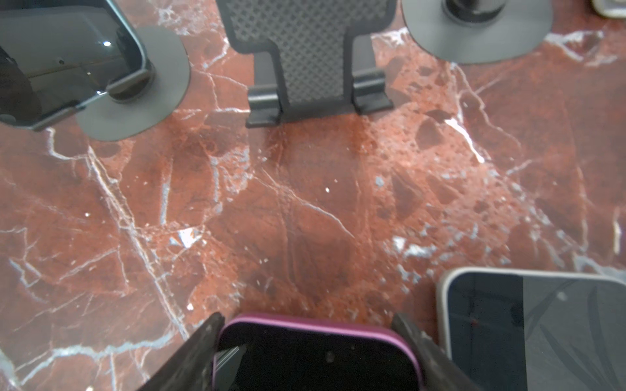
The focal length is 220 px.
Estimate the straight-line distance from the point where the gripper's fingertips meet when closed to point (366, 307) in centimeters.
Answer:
3.0

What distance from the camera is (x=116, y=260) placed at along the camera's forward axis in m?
0.120

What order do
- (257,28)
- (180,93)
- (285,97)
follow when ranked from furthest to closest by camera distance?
1. (180,93)
2. (285,97)
3. (257,28)

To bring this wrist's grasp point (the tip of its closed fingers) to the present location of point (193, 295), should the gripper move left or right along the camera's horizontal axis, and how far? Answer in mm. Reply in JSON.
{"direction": "left", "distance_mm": 55}

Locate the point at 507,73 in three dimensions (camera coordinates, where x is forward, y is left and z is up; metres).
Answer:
(0.122, -0.113, 0.064)

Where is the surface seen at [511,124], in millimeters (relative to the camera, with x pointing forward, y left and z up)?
(115, -108, 35)

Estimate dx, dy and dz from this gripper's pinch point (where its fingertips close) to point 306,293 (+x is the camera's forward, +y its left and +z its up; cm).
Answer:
(1.1, -0.2, 0.7)

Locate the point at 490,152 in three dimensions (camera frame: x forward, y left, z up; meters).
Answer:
(0.113, -0.095, 0.022)

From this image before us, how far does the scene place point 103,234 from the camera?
4.89 inches

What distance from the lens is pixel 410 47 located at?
133 mm

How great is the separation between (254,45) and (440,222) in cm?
11.3

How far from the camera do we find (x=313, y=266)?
0.108 meters

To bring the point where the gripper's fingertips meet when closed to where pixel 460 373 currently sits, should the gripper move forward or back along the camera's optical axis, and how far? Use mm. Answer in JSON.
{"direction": "back", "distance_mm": 33}

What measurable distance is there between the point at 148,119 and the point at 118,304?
4.01 inches

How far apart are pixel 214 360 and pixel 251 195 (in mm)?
69

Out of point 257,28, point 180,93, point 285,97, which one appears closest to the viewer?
point 257,28

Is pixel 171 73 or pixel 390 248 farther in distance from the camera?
pixel 171 73

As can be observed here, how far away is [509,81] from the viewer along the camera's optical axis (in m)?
0.121

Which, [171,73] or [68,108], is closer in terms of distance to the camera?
[68,108]

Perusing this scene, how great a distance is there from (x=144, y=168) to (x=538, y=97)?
22.3 cm

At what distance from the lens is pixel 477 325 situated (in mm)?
87

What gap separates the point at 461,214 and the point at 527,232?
29 millimetres

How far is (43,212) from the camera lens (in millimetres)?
132

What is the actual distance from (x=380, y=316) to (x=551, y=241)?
84 mm

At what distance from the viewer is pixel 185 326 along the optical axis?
107mm

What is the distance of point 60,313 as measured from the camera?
4.55 inches

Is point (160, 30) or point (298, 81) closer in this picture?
point (298, 81)
